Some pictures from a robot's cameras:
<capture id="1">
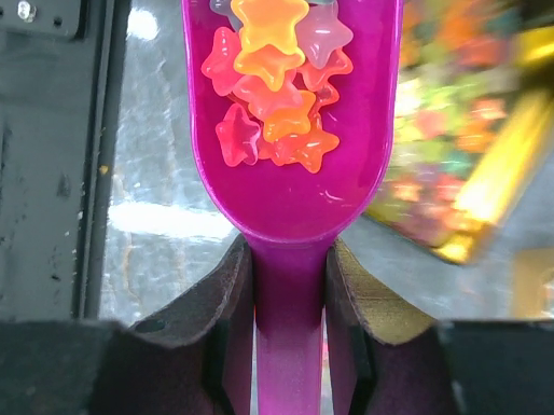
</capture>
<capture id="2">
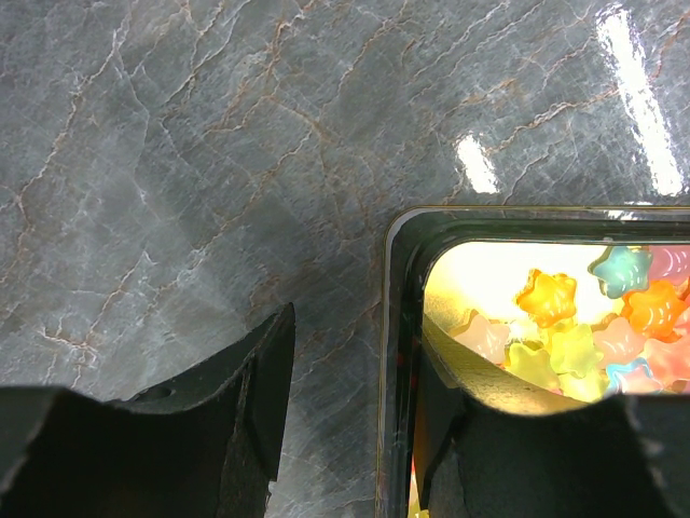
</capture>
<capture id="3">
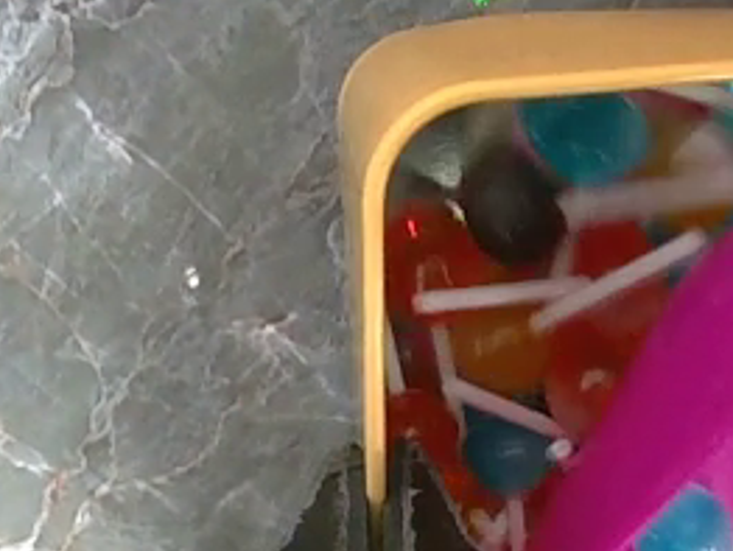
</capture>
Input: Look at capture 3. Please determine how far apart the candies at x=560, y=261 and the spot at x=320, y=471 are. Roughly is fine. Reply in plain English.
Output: They're about 57 millimetres apart.
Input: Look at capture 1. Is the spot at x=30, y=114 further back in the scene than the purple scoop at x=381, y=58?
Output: yes
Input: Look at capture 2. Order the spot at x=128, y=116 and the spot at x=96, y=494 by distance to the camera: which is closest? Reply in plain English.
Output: The spot at x=96, y=494 is closer.
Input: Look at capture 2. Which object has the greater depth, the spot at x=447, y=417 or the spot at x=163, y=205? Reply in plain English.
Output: The spot at x=163, y=205 is further.
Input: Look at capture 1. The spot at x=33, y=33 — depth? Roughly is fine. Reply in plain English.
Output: About 307 millimetres from the camera.
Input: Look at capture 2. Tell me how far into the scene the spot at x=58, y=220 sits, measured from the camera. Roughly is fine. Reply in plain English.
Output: It's roughly 144 millimetres from the lens.
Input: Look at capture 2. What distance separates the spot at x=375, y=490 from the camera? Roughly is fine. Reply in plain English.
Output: 179 millimetres from the camera.
